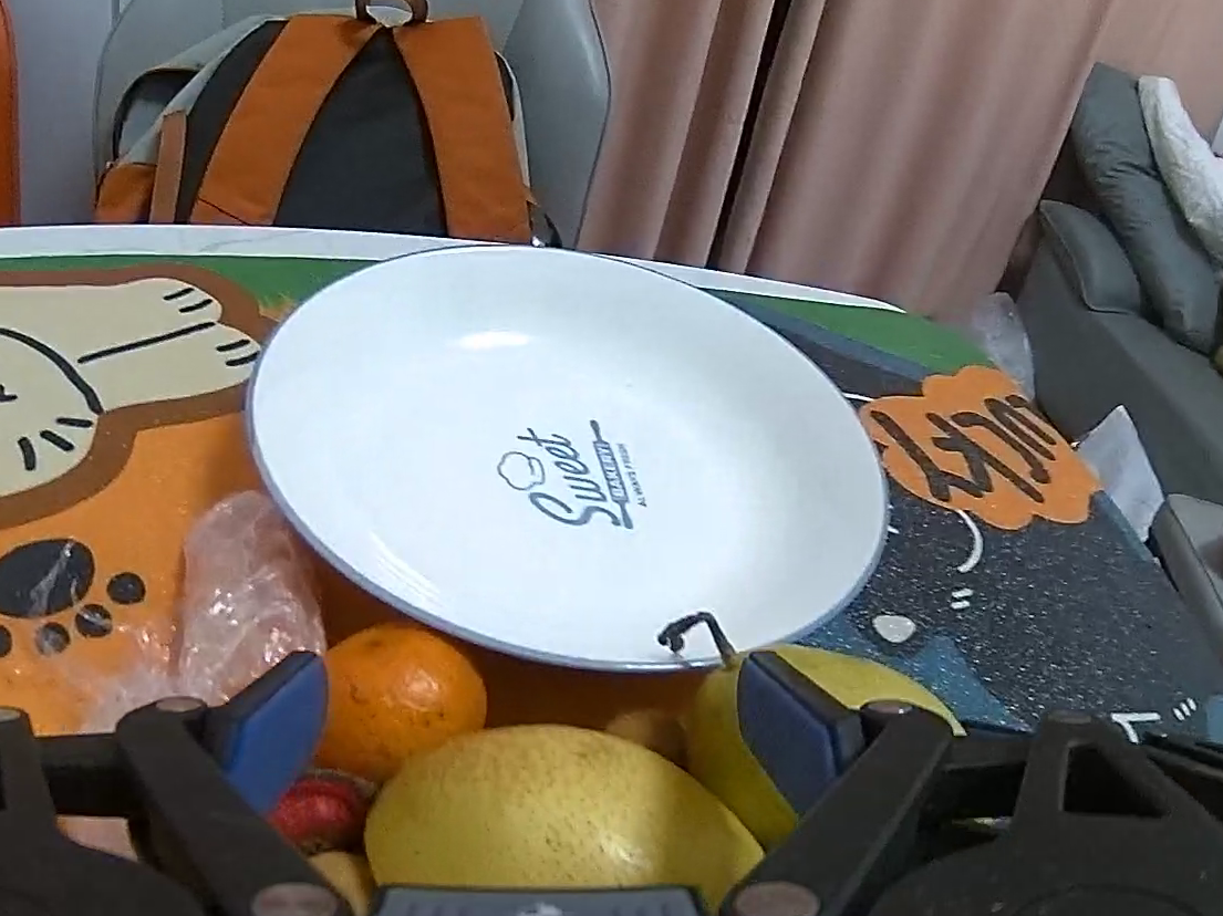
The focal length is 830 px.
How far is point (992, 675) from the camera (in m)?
0.251
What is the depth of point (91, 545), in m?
0.229
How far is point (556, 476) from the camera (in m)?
0.280
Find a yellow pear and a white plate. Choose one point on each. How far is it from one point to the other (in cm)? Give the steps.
Yellow pear: pixel (522, 807), depth ≈ 13.6 cm
White plate: pixel (547, 453), depth ≈ 28.9 cm
Gap across the image ≈ 6.5 cm
Depth gap = 28.9 - 13.6 = 15.3 cm
Straight-line distance = √(gap across the image² + depth gap²) = √(6.5² + 15.3²) = 16.6 cm
